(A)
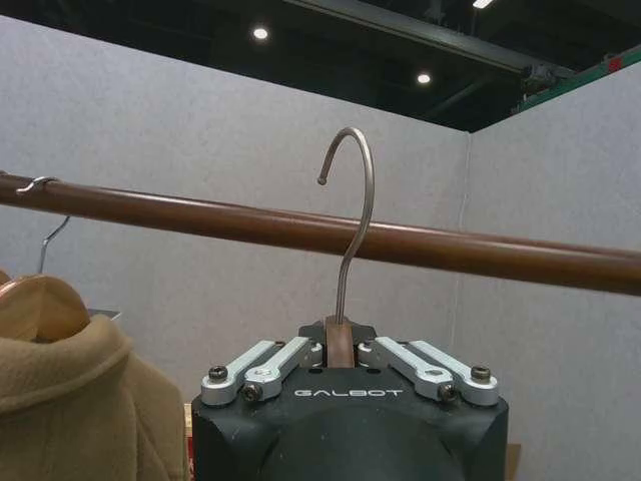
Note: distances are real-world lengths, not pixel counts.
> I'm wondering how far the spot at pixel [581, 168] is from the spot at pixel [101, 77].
About 200 cm
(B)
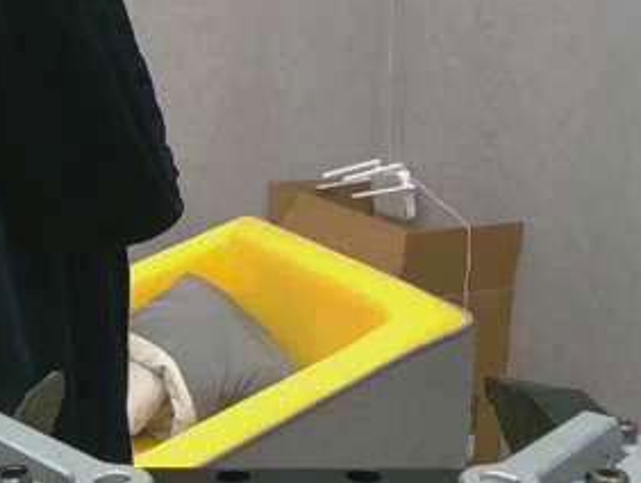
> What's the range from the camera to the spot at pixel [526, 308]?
About 197 cm
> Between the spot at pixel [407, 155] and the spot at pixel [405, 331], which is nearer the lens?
The spot at pixel [405, 331]
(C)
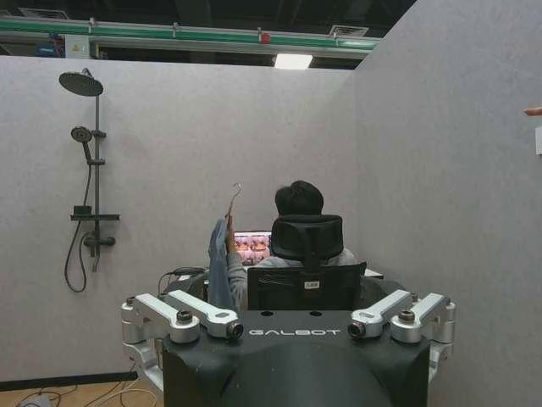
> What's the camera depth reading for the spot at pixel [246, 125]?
About 240 cm
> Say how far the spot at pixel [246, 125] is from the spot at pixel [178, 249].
About 100 cm
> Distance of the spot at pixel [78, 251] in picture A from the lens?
About 168 cm
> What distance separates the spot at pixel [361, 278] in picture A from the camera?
About 200 cm
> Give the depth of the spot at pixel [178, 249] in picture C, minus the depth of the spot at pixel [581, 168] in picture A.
85 cm
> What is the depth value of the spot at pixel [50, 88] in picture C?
About 222 cm
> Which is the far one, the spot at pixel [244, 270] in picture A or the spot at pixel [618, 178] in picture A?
The spot at pixel [244, 270] in picture A
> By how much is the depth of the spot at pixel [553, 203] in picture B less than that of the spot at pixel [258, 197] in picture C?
52 cm
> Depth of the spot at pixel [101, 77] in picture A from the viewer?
About 170 cm
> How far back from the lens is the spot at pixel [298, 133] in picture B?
About 230 cm
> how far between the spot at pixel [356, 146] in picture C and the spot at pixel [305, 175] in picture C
About 48 cm
